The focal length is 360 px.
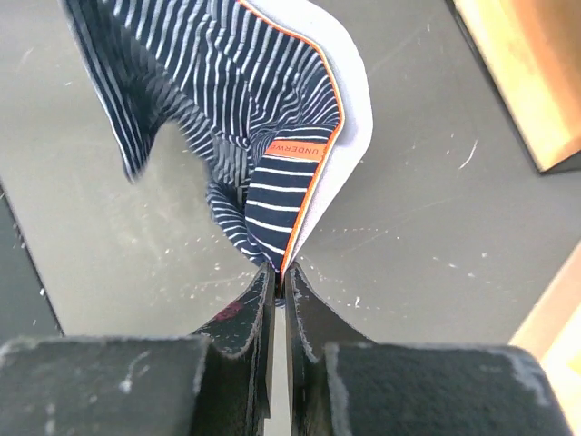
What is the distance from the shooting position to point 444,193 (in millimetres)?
423

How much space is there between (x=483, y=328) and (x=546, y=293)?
0.085m

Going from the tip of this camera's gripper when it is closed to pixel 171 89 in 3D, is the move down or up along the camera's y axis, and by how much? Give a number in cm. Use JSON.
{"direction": "up", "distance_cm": 11.8}

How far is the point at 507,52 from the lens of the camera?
1.367 feet

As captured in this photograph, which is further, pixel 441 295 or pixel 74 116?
pixel 441 295

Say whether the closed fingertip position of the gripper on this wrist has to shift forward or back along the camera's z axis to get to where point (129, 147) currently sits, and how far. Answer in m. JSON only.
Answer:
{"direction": "forward", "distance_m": 0.139}

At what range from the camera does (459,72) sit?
42.5 cm

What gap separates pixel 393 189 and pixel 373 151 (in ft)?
0.165

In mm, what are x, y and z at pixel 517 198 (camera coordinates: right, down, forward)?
(280, -28, 433)

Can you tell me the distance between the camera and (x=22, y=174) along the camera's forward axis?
0.375 metres

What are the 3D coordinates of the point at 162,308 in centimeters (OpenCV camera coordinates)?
(-14.1, 9.6, 39.0)

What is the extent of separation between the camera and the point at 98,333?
15.08 inches

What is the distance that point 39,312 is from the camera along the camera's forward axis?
375 mm

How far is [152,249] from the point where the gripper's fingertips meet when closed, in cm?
28.2

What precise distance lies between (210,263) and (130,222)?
0.098 meters

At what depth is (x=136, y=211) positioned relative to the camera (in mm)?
387

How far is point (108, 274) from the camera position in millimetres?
384

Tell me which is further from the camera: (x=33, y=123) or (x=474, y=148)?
(x=474, y=148)

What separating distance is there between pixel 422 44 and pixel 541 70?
0.146 metres

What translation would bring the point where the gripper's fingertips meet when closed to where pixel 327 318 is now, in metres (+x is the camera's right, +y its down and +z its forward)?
(0.013, 0.004, -0.061)

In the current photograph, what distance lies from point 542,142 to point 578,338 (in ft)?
0.740

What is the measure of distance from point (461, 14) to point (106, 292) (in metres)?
0.514

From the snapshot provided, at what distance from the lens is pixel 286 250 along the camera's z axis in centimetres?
13.4

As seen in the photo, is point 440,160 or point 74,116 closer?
point 74,116

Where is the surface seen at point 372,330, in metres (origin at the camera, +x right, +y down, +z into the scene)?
(0.096, 0.127, 0.414)
